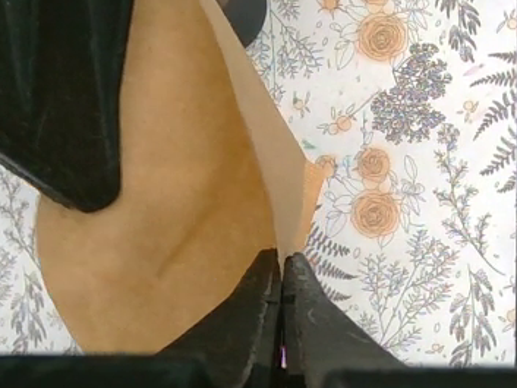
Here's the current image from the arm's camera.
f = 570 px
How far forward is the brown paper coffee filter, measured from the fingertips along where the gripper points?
Approx. 0.019 m.
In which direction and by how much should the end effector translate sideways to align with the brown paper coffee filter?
Best guess: 0.017 m left.
